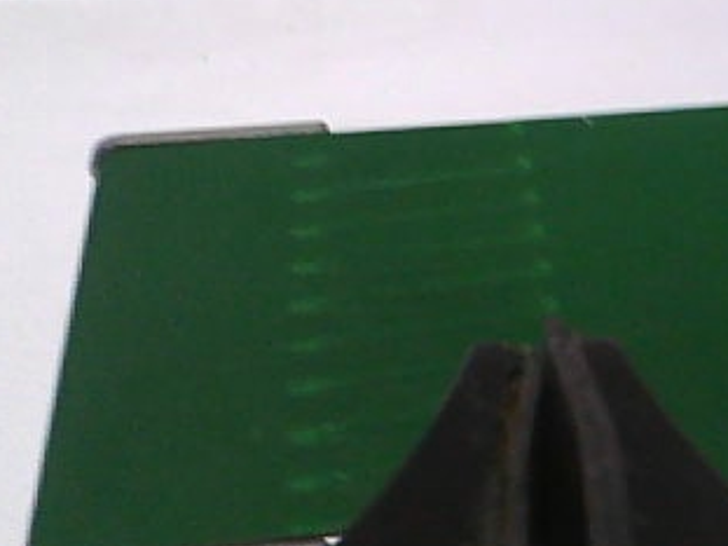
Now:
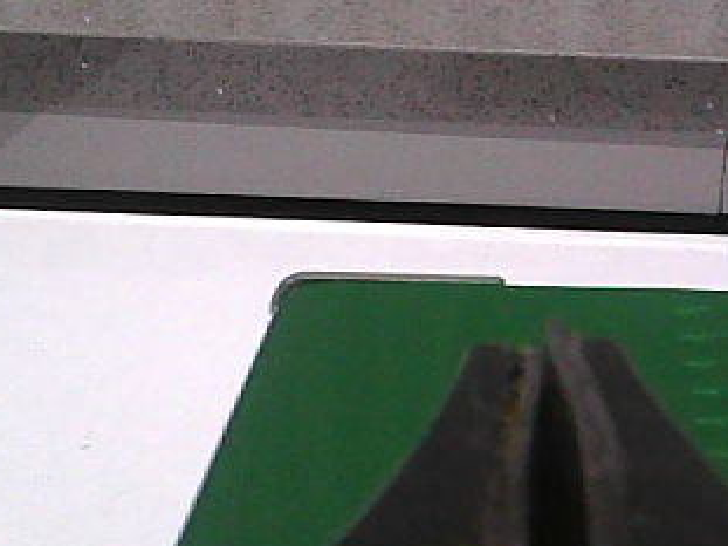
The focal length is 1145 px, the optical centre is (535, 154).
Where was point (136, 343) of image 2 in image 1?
out of view
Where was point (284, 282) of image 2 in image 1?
[101, 145]
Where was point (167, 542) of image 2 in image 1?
[35, 397]
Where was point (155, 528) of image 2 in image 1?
[21, 383]
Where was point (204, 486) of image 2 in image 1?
[56, 421]
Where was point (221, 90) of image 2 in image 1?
out of view
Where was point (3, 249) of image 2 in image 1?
out of view
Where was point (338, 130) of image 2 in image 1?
out of view
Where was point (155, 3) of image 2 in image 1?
out of view
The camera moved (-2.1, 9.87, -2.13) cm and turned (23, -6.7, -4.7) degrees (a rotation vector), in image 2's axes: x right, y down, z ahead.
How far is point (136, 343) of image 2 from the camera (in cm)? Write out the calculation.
Match in image 1: out of view, so can't triangulate
Estimated depth ≈ 48.6 cm
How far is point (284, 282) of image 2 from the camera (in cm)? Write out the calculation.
Match in image 1: (101, 145)
Lens distortion: small
Corrected for the turn = (101, 145) rotated by (-23, 6.7, 4.7) degrees = (206, 587)
Shift in y = 587 - 282 = 305 px
Pixels from centre = 587 - 154 = 433 px
Depth = (focal length · move down - pixels from centre · move ahead) / shift = (1145 · 9.87 - 433 · (-2.13)) / 305 = (11301.15 - (-922.29)) / 305 = 12223.44 / 305 = 40.1 cm
